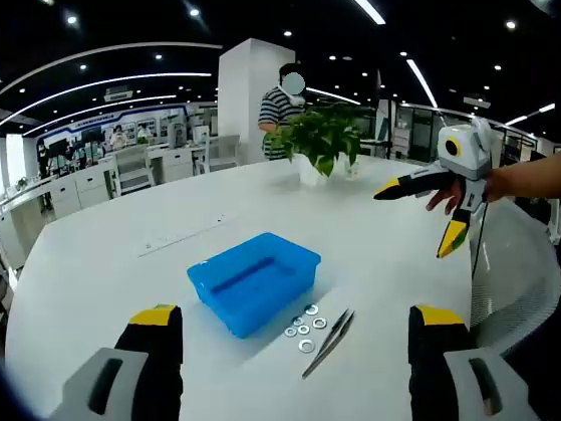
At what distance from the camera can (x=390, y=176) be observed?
3.479 feet

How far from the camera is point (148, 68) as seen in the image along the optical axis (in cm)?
314.1

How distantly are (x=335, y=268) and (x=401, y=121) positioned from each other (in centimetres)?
634.8

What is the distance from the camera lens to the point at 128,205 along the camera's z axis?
679mm

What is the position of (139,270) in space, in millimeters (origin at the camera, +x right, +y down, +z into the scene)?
(-279, 116, 339)

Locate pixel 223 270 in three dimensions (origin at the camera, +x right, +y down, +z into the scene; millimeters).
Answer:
(-93, 96, 322)

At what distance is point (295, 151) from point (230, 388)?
2.573 ft

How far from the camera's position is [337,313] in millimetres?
265

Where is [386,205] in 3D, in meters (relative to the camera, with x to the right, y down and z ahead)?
(0.357, -0.018, 0.650)

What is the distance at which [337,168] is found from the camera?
1.194 metres

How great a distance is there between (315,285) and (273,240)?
10.9 centimetres

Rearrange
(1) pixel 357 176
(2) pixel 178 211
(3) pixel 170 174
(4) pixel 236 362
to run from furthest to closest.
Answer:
(3) pixel 170 174 → (1) pixel 357 176 → (2) pixel 178 211 → (4) pixel 236 362

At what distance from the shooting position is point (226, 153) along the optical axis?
8.809ft

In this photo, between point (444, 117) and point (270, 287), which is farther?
point (444, 117)

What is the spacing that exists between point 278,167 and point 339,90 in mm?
4914

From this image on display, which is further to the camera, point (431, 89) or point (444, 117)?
point (444, 117)

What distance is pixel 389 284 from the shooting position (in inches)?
12.17

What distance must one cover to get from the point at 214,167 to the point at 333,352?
103.99 inches

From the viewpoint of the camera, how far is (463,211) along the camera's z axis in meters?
0.196

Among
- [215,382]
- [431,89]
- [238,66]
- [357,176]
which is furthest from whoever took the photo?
[431,89]

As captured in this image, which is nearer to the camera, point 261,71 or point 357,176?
point 357,176

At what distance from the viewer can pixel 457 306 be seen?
22.8 cm

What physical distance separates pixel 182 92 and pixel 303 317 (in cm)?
663.1
